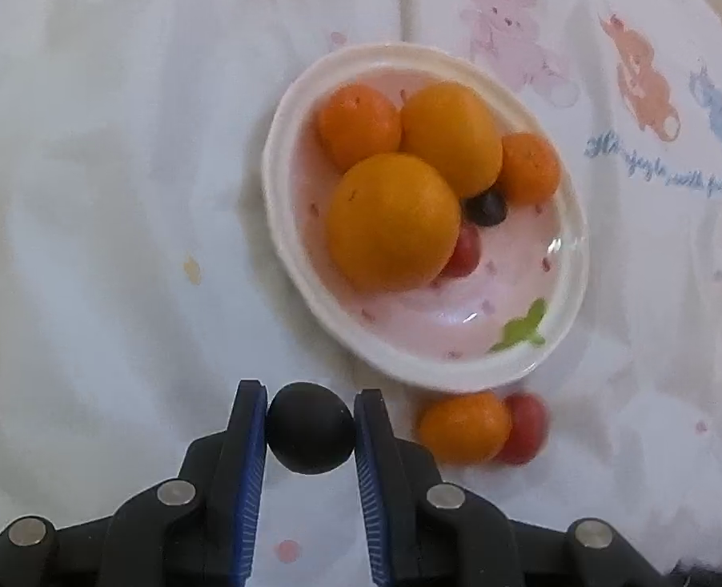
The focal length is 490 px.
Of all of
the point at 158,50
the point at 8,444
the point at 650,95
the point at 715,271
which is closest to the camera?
the point at 8,444

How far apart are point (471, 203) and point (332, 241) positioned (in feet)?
0.309

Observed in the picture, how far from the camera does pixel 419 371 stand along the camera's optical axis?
0.724ft

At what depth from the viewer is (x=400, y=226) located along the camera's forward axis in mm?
202

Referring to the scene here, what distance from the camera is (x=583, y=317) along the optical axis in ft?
0.954

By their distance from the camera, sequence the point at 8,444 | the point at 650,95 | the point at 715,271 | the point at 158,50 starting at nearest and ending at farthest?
the point at 8,444, the point at 158,50, the point at 715,271, the point at 650,95

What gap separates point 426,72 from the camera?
271 millimetres

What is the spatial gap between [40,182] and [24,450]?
10.9 cm

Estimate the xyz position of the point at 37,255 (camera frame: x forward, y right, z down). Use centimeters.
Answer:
(16.3, -12.6, -1.4)

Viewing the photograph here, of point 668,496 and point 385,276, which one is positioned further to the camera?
point 668,496

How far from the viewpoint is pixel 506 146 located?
26.9 centimetres

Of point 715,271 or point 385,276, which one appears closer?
point 385,276

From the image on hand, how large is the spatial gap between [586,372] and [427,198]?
160 mm

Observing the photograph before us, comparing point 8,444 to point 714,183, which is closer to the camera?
point 8,444

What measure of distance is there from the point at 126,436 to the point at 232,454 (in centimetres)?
10.3

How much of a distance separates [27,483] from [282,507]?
4.21 inches

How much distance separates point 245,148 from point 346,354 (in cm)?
10.7

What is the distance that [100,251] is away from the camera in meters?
0.174

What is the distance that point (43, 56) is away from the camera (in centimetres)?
18.5

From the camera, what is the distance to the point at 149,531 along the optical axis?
0.065 metres

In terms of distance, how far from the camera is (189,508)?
73 millimetres

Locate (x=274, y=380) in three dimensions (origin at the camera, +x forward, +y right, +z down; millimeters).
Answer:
(206, -36, 37)

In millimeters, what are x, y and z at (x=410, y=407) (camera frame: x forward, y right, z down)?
(235, 24, 55)
